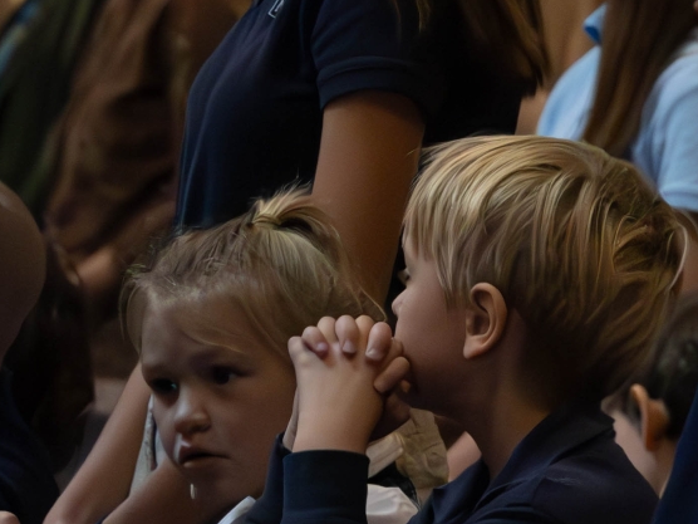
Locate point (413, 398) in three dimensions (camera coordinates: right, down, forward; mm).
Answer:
(64, 136, 3180)

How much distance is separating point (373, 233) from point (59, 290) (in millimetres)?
2248

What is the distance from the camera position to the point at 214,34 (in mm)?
7945

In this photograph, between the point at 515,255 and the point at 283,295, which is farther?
the point at 283,295

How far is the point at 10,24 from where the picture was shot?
28.5ft

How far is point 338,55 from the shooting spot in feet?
12.1

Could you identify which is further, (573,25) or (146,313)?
(573,25)

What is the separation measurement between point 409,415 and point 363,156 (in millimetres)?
372

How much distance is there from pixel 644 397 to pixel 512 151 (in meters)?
1.30

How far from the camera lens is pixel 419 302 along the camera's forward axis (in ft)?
10.4

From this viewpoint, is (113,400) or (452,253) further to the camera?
(113,400)

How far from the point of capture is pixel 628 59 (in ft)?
17.2

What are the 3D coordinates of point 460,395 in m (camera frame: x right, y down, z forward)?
(0.11, 0.13, 3.12)

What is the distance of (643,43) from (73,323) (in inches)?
45.5

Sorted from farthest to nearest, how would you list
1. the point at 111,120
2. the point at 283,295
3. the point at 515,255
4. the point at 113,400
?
the point at 111,120 → the point at 113,400 → the point at 283,295 → the point at 515,255

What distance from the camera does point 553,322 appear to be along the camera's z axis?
10.0 ft

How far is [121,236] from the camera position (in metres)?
8.14

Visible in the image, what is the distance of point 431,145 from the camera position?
12.6 ft

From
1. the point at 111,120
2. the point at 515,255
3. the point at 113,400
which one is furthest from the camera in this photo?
the point at 111,120

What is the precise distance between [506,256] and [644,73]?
2.19 m

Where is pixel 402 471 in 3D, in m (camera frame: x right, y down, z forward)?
(0.06, 0.25, 3.82)

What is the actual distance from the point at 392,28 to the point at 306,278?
307 millimetres

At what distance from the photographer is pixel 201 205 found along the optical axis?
3987 millimetres
